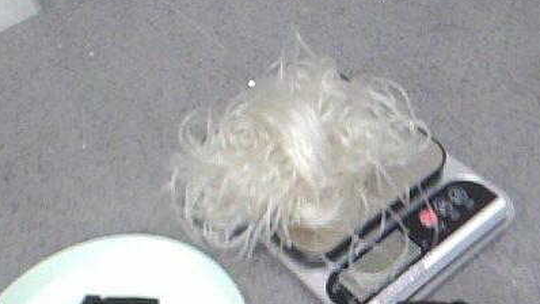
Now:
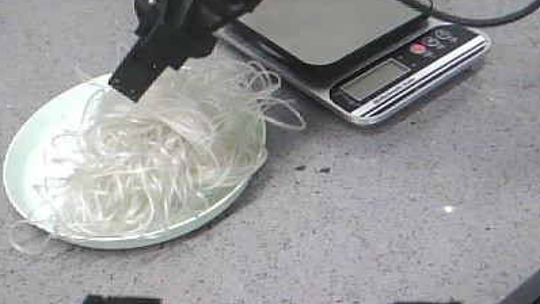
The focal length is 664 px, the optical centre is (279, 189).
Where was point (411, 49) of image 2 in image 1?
[421, 218]
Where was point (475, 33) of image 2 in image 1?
[495, 193]
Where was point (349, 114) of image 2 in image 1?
out of view
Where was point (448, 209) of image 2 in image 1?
out of view
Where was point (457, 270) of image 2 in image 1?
out of view
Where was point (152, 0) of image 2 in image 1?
out of view
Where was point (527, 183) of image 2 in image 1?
out of view
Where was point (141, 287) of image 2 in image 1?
out of view
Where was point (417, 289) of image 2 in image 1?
out of view
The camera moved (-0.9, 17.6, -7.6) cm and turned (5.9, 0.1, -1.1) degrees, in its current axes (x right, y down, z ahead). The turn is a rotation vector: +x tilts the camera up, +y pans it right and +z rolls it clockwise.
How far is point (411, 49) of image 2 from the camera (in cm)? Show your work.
In image 1: (421, 218)
Lens distortion: small
Corrected for the turn = (421, 218) rotated by (-5.9, -0.1, 1.1) degrees = (420, 290)
Disparity in y = 290 - 49 = 241 px
Pixels from centre = 290 - 189 = 101 px
Depth = (focal length * move down - pixels from centre * move ahead) / disparity = (664 * 17.6 - 101 * (-7.6)) / 241 = (11686.4 - (-767.6)) / 241 = 12454 / 241 = 51.7 cm
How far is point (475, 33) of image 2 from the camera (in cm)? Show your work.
In image 1: (495, 193)
Lens distortion: small
Corrected for the turn = (495, 193) rotated by (-5.9, -0.1, 1.1) degrees = (494, 266)
Disparity in y = 266 - 33 = 233 px
Pixels from centre = 266 - 189 = 77 px
Depth = (focal length * move down - pixels from centre * move ahead) / disparity = (664 * 17.6 - 77 * (-7.6)) / 233 = (11686.4 - (-585.2)) / 233 = 12271.6 / 233 = 52.7 cm
